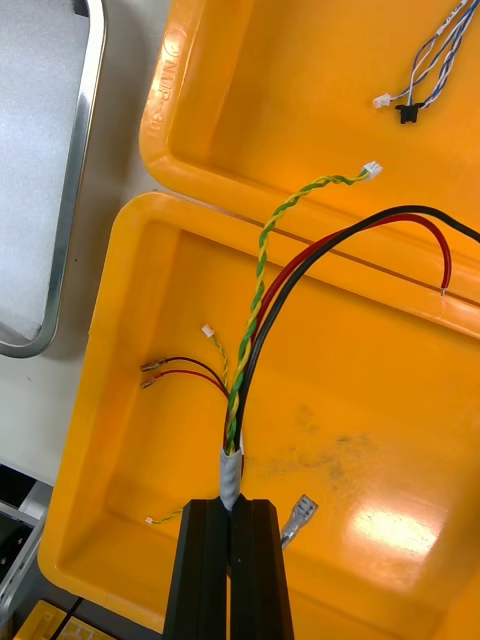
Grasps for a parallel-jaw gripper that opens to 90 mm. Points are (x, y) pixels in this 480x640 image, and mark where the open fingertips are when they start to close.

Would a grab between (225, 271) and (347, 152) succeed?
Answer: Yes

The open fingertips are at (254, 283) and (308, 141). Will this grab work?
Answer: Yes

